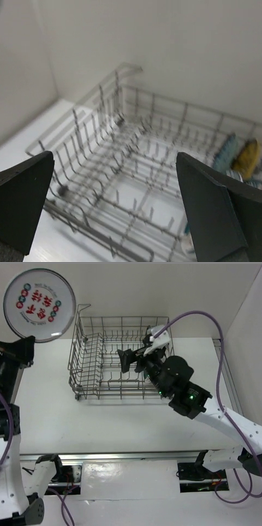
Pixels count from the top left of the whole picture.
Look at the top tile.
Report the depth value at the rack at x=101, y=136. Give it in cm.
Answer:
roughly 76.0 centimetres
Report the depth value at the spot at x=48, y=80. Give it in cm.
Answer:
roughly 88.2 centimetres
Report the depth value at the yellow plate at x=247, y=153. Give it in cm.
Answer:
roughly 59.3 centimetres
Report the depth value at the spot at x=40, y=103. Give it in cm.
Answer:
roughly 88.2 centimetres
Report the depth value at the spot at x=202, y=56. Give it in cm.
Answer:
roughly 56.2 centimetres
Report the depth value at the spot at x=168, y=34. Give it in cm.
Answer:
roughly 56.9 centimetres
